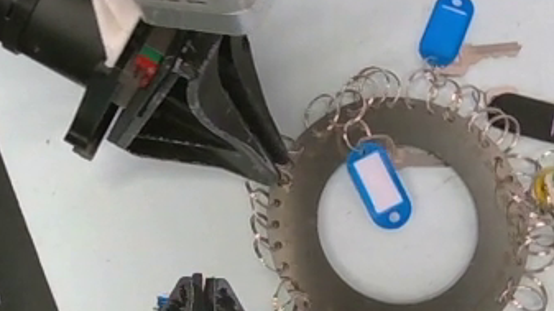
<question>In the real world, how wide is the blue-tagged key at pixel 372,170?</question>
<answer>approx. 2.3 cm</answer>
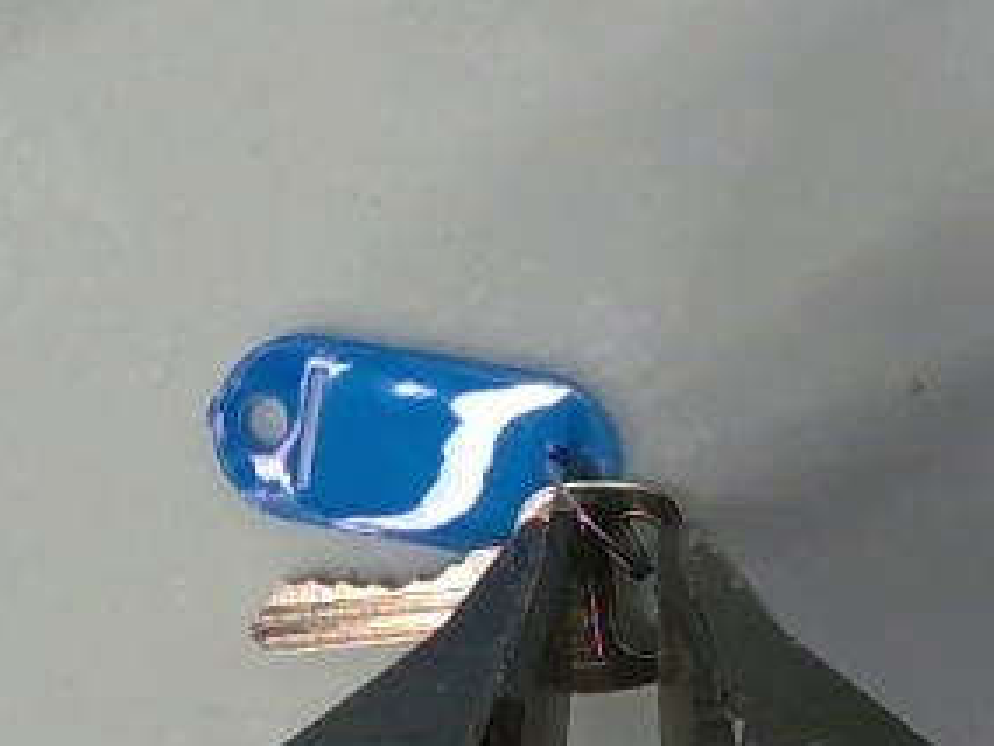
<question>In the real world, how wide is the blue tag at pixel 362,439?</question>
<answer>approx. 2.2 cm</answer>
